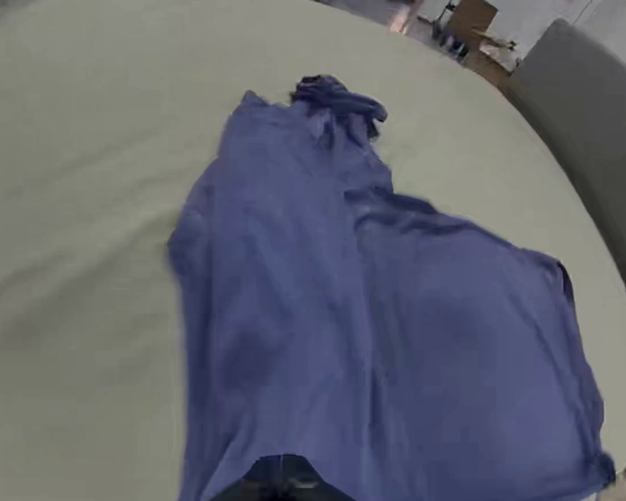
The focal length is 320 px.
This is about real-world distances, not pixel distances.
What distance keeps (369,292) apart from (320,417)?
0.118 meters

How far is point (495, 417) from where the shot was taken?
0.836 ft

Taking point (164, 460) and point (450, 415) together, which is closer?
point (164, 460)

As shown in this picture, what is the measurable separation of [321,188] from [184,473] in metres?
0.269

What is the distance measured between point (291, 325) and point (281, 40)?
59.1 cm

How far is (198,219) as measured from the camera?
253mm

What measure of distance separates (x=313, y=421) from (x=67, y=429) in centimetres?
15.8

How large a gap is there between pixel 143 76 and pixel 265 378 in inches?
15.98

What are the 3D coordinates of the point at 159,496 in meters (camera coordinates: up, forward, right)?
(-0.138, 0.134, -0.087)

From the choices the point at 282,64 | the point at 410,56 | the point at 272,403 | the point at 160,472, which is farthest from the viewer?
the point at 410,56

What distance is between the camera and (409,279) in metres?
0.304

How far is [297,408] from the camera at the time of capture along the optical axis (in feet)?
0.621

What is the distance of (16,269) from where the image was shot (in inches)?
6.86

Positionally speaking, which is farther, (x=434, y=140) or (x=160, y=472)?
(x=434, y=140)

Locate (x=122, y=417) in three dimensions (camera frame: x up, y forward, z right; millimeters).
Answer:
(-96, 152, -113)

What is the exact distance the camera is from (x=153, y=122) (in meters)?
0.310

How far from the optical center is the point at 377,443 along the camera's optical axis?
19.7 centimetres

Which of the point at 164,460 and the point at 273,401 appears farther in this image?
the point at 273,401

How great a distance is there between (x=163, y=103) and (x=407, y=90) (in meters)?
0.498

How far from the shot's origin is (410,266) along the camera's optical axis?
31.4 centimetres

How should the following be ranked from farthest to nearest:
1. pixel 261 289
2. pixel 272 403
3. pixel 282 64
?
pixel 282 64 → pixel 261 289 → pixel 272 403

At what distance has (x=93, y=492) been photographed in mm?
120

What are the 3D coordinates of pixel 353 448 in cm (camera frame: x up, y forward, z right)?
(-13.0, 18.8, 3.0)
